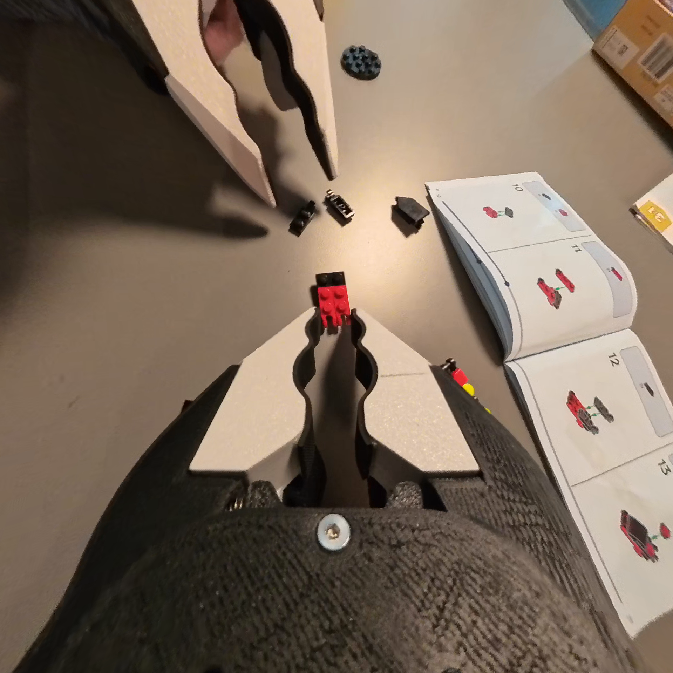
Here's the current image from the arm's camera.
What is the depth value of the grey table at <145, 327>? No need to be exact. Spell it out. fourteen centimetres
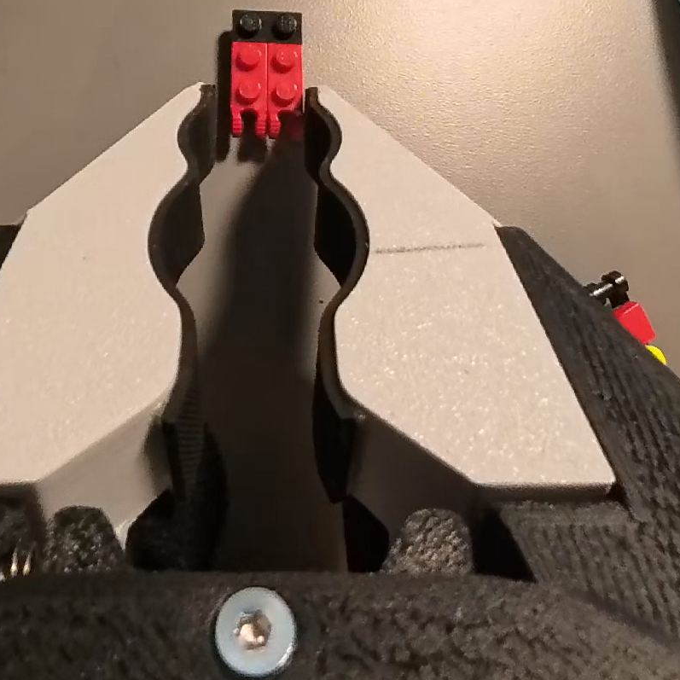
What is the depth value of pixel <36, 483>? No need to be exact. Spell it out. seven centimetres
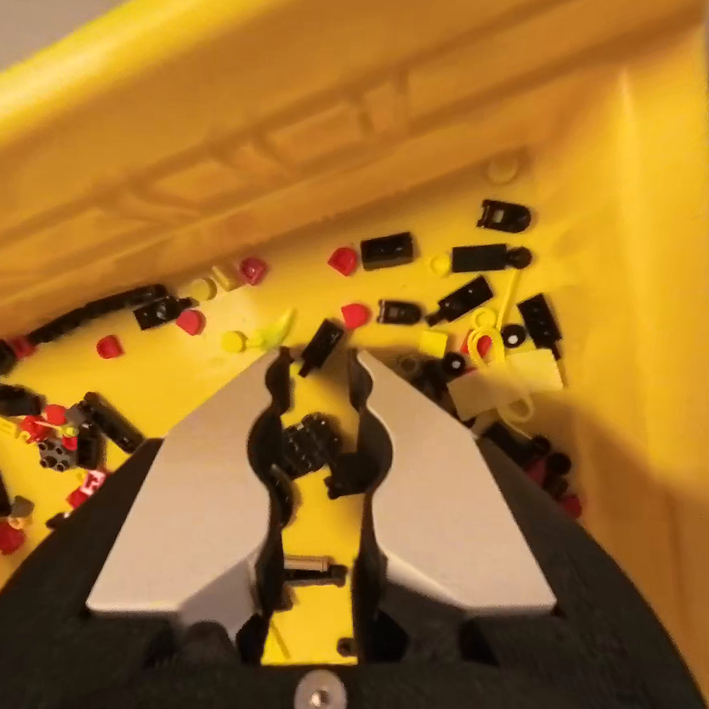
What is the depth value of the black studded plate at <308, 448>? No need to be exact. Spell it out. sixteen centimetres
